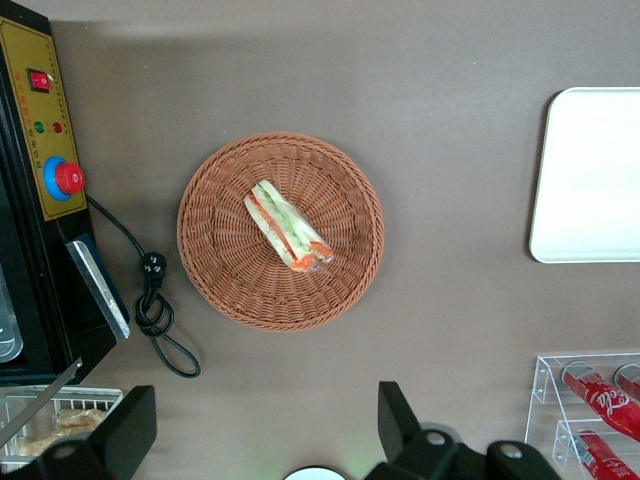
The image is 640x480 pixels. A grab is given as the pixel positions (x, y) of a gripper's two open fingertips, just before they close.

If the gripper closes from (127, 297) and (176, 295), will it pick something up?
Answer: No

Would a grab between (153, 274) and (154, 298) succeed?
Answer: No

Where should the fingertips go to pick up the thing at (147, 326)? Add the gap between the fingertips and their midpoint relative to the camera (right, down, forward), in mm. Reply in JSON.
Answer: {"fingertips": [[141, 286], [166, 286]], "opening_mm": 39, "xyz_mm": [-267, 66, 614]}

